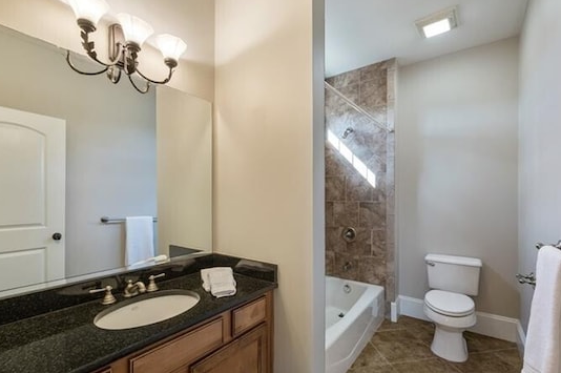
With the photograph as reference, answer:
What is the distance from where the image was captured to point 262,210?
5.39 ft

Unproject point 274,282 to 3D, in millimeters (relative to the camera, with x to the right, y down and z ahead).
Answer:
(-31, 578, 1571)

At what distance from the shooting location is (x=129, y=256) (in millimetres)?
1492

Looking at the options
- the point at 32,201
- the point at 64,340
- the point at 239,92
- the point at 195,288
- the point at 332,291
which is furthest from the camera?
the point at 332,291

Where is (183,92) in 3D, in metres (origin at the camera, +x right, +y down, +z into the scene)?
(-0.63, -0.61, 1.76)

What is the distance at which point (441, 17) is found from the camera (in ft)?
7.00

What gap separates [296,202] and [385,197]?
161cm

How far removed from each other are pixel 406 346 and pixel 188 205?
2191 mm

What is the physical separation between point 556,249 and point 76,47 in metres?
2.36

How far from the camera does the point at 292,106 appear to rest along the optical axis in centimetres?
153

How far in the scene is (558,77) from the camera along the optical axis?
1305 mm

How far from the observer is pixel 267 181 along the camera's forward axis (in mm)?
1623

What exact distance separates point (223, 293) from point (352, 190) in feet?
6.53

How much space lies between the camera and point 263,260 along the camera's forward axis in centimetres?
164

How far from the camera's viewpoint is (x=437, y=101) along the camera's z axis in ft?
8.84

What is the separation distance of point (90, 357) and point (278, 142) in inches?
49.1

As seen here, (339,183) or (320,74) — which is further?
(339,183)

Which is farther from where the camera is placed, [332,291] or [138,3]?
[332,291]

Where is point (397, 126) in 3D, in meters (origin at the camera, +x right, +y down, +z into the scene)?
(1.28, -0.65, 2.85)

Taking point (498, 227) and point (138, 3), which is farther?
point (498, 227)

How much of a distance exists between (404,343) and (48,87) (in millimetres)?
3052

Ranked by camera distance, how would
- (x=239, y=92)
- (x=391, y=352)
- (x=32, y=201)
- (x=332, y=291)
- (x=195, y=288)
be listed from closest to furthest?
1. (x=32, y=201)
2. (x=195, y=288)
3. (x=239, y=92)
4. (x=391, y=352)
5. (x=332, y=291)

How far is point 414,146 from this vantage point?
280cm
